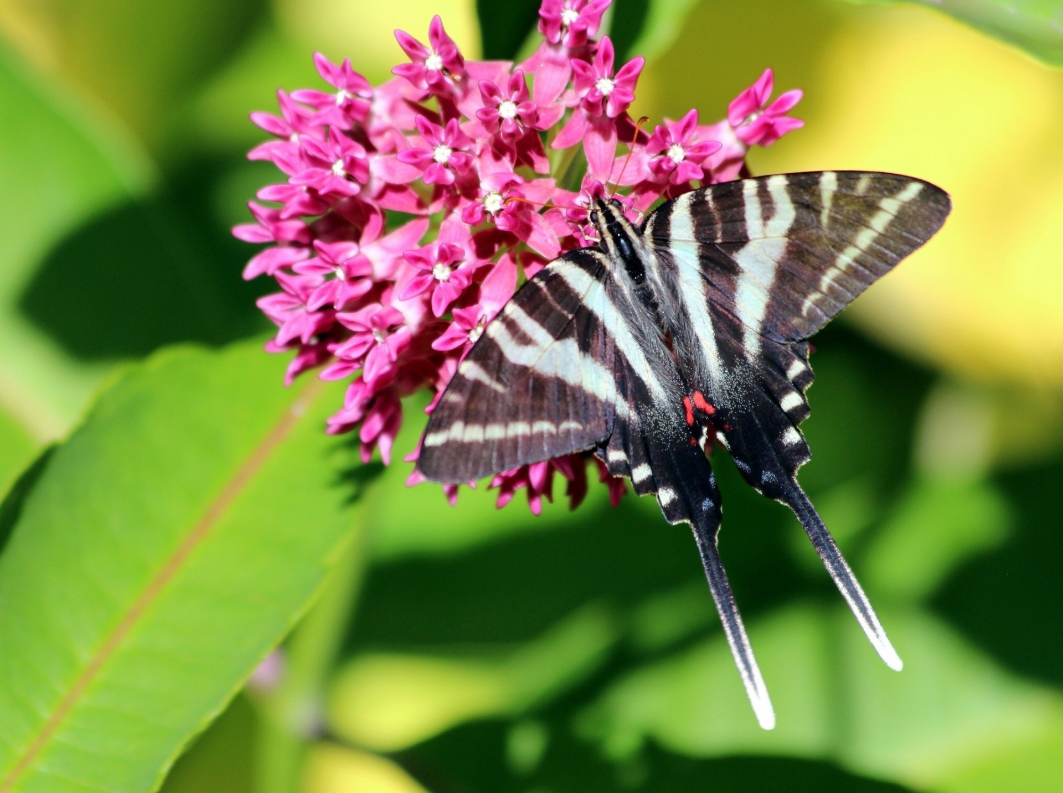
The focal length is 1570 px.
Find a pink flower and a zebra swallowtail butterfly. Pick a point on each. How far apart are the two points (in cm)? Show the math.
Pink flower: pixel (458, 208), depth: about 18.9 cm
Zebra swallowtail butterfly: pixel (686, 354), depth: about 20.3 cm
Offset across the image: about 3.3 cm
Depth offset = 20.3 - 18.9 = 1.4 cm
Straight-line distance = sqrt(offset across the image^2 + depth offset^2) = sqrt(3.3^2 + 1.4^2) = 3.6 cm
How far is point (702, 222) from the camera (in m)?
0.20
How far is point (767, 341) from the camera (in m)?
0.20
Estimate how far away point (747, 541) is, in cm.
26.1
